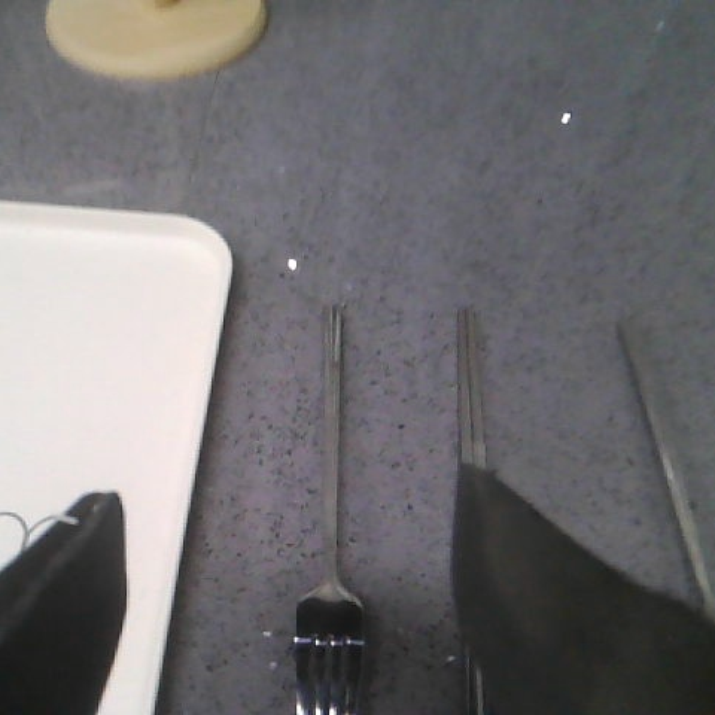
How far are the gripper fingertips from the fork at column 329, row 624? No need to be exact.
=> 16 centimeters
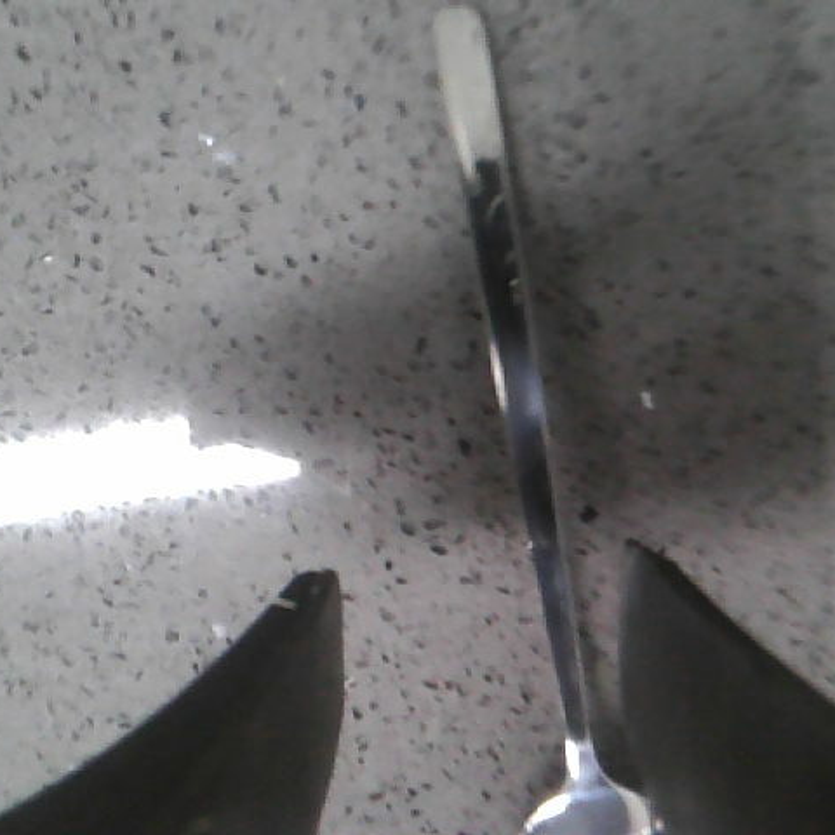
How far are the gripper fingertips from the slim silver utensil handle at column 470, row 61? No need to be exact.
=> 9 centimeters
